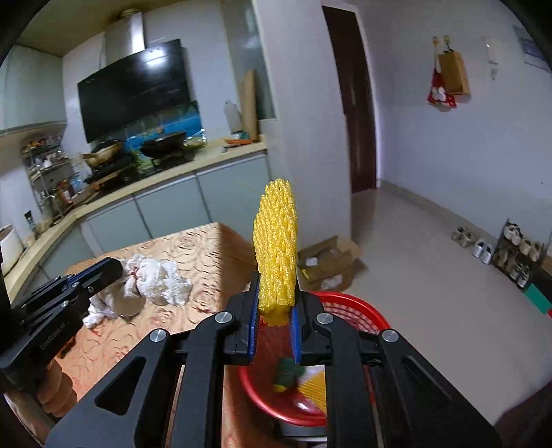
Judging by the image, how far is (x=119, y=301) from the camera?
14.0 centimetres

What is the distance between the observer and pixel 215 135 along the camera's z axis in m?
1.430

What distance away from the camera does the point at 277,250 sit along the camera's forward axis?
102 mm

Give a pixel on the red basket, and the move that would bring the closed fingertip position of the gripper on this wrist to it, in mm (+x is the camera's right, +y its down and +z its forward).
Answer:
(348, 305), offset (111, 83, 162)

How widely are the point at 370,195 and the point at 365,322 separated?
78.38 inches

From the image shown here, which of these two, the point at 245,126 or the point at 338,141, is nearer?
the point at 338,141

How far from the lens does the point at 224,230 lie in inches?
22.39

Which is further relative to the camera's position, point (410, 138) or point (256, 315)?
point (410, 138)

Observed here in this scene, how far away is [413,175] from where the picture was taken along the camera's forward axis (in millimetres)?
1672

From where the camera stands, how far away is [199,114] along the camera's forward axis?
4.318 feet

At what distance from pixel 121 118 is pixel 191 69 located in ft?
1.990

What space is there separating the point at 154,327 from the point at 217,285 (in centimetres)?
14.1

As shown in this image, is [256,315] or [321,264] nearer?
[256,315]

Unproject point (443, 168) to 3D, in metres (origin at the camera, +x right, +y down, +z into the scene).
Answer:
(1.404, -0.487, 1.307)

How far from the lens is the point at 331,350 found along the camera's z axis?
6.1 cm

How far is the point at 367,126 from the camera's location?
1.830 m

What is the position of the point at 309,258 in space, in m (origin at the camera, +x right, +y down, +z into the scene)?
(0.184, 0.167, 1.093)

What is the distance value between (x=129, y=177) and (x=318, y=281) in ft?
4.165
